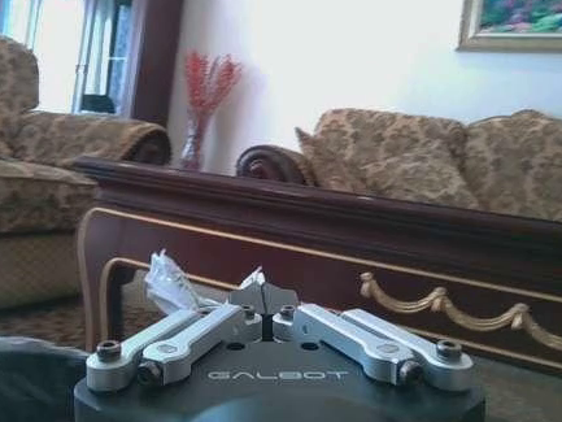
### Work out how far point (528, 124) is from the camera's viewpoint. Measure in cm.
Around 245.4 cm.

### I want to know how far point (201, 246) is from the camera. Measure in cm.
It's roughly 96.0 cm from the lens.

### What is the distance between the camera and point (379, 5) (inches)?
115.5 in from the camera.

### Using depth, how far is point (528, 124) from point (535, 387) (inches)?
Close to 51.1 in.

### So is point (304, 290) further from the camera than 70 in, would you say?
No

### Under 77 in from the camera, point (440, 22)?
No

